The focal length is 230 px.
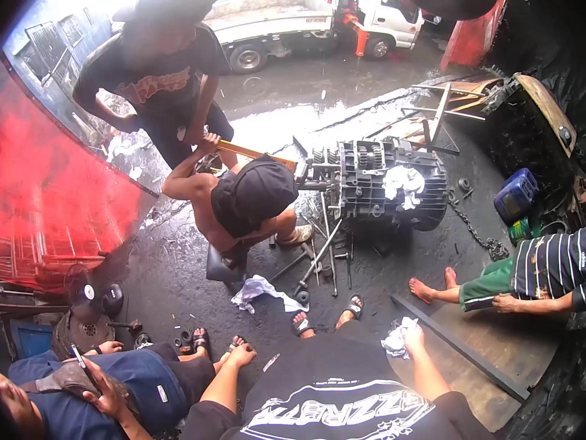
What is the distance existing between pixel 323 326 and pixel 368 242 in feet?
2.118

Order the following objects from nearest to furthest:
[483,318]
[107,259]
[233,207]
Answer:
[233,207] < [483,318] < [107,259]

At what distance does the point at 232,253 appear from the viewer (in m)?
1.213

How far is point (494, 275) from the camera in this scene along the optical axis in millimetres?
792

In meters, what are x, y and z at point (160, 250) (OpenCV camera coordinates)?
(-1.048, 0.235, 1.539)

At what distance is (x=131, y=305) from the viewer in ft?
4.617

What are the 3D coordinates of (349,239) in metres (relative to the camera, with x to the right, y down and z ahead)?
(0.391, 0.136, 1.515)

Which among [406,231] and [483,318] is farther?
[406,231]

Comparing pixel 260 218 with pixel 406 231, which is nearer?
pixel 260 218

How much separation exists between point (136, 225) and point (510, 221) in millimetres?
3770

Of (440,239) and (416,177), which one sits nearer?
(416,177)

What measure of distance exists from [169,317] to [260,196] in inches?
52.56

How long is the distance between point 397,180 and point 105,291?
7.600 ft

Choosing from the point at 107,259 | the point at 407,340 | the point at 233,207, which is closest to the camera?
the point at 407,340

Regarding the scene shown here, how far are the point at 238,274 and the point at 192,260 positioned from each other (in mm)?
466

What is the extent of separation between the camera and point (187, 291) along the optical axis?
4.706 ft

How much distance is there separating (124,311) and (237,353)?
4.878 feet

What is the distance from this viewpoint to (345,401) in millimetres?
225

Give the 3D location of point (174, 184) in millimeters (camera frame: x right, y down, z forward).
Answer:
(-501, -151, 851)

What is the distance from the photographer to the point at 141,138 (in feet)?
10.057

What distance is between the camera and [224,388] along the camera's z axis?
394 mm

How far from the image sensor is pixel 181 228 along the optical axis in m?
1.586

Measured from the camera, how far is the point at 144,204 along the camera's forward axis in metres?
1.737
